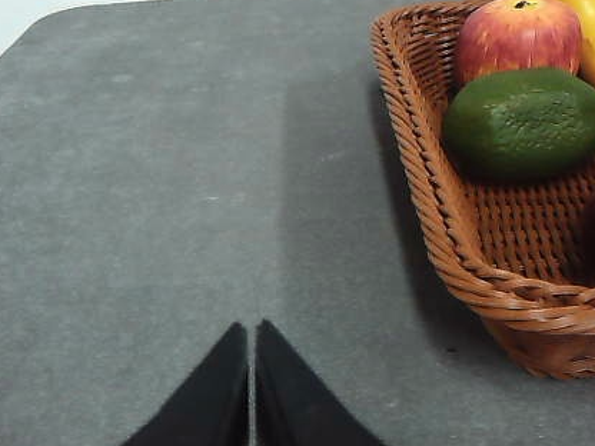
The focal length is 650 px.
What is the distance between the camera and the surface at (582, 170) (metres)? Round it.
0.35 m
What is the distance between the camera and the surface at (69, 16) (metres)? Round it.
0.69 m
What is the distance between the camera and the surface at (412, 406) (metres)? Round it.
0.25 m
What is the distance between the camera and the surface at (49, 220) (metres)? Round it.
0.36 m
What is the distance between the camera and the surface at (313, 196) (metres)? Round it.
0.37 m
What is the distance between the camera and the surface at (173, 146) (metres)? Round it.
0.42 m
